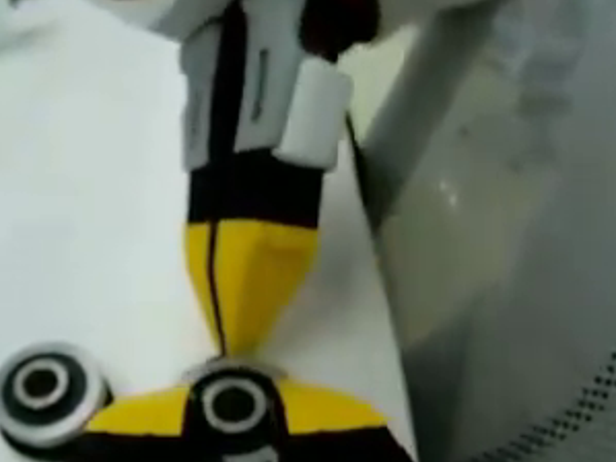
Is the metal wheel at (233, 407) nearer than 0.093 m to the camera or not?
no
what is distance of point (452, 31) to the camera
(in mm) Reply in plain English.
From where the picture was taken, point (452, 31) is about 245 mm away.
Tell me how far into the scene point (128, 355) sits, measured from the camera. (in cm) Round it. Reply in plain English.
Along the camera's viewing axis, point (128, 355) is 16 cm out.
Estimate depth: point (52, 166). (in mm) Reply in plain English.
Relative to the camera, point (52, 166) sits at a depth of 265 mm.
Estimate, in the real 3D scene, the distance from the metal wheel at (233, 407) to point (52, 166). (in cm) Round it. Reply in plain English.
The vector from the metal wheel at (233, 407) to point (52, 166) has a length of 23 cm.
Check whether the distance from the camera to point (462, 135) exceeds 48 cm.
no
